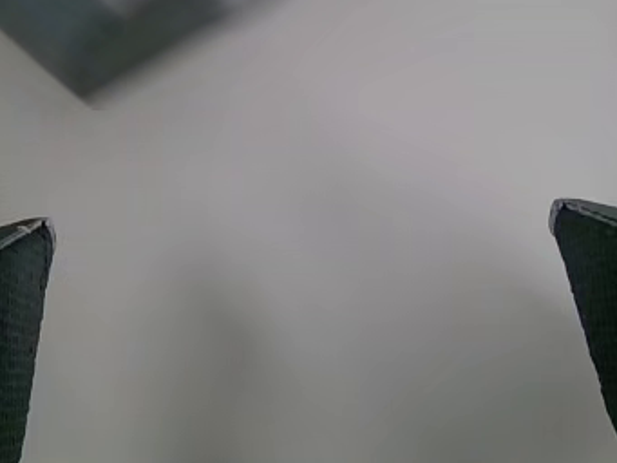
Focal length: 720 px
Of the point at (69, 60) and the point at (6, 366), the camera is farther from the point at (69, 60).
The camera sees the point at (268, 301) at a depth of 0.172 meters.
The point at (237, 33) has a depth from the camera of 0.240 meters.
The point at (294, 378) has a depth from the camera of 0.161 meters.
